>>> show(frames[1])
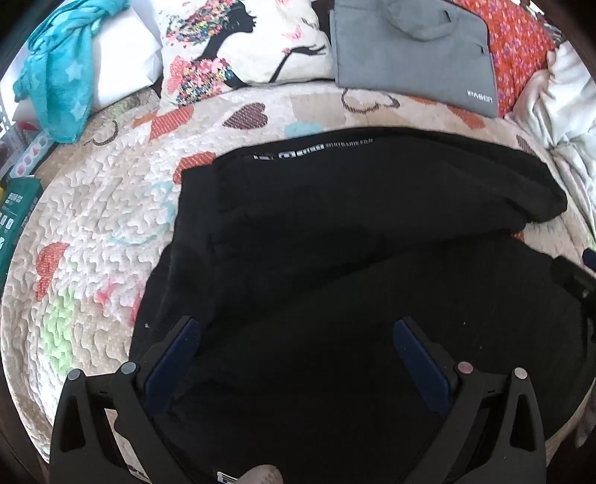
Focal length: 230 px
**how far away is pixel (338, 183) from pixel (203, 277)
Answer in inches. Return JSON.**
{"answer_in": 5.1}

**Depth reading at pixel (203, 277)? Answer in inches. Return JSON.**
{"answer_in": 5.6}

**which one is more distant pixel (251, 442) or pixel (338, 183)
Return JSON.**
{"answer": "pixel (338, 183)"}

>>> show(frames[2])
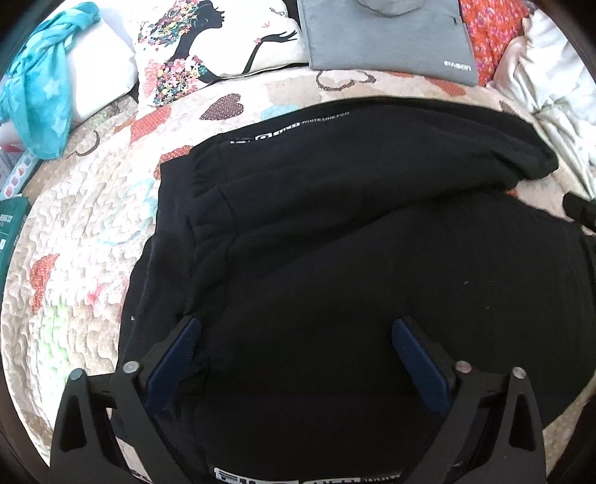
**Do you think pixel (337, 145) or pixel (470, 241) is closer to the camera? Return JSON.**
{"answer": "pixel (470, 241)"}

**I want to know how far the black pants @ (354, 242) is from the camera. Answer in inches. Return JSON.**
{"answer_in": 4.8}

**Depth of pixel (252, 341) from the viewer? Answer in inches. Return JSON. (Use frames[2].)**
{"answer_in": 4.1}

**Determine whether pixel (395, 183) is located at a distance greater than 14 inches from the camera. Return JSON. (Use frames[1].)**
{"answer": false}

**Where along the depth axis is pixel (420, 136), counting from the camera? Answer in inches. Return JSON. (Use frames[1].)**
{"answer_in": 8.2}

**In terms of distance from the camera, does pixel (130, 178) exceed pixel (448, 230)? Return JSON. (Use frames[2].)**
{"answer": true}

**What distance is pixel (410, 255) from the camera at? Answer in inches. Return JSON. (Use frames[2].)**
{"answer_in": 4.6}

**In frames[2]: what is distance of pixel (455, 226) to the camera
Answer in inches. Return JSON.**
{"answer_in": 4.9}

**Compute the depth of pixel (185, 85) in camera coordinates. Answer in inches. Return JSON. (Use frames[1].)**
{"answer_in": 12.2}

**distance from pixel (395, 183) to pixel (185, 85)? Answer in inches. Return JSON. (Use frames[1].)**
{"answer_in": 16.4}

